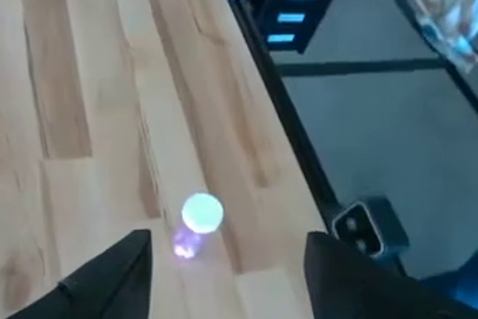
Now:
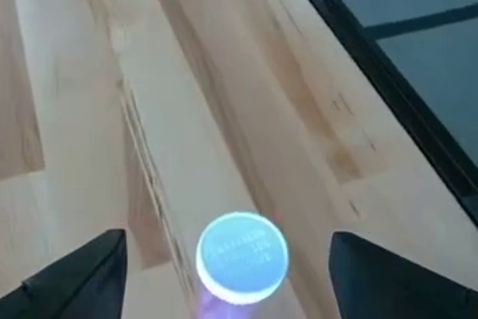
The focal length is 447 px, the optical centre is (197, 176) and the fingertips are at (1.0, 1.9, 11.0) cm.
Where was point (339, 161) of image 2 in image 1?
[258, 175]
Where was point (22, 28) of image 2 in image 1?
[78, 60]
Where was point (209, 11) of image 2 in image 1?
[196, 68]
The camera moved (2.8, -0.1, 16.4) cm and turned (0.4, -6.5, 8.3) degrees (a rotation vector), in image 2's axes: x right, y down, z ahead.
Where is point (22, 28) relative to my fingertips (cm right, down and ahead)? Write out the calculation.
In image 1: (78, 60)
Lens distortion: small
With the camera's turn undone = (78, 60) rotated by (-0.4, 6.5, -8.3) degrees = (116, 80)
Parallax in x = 116 - 22 = 94 px
Pixels from centre = 116 - 197 = -81 px
Depth = (focal length * move right - pixels from centre * move ahead) / parallax = (447 * 2.8 - (-81) * 16.4) / 94 = (1251.6 - (-1328.4)) / 94 = 2580 / 94 = 27.4 cm
Right of the camera = (x - centre x) * depth / focal length = (22 - 197) * 27.4 / 447 = -10.7 cm
Down from the camera = (y - centre y) * depth / focal length = (28 - 176) * 27.4 / 447 = -9.1 cm
From the fingertips = (right, down, depth) - fingertips = (-10.7, -9.1, 27.4) - (1.0, 1.9, 11.0) = (-11.7, -11.0, 16.4) cm
If I closed now, would that point be between the fingertips? no
